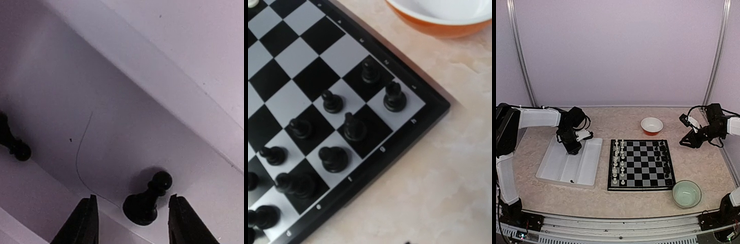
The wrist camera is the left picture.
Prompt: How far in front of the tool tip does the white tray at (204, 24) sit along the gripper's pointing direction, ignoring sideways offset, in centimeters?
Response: 1.4 centimeters from the fingertips.

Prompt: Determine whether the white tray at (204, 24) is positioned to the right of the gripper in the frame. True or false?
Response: true

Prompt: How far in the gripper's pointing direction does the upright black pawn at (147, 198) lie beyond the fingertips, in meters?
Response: Roughly 0.006 meters.

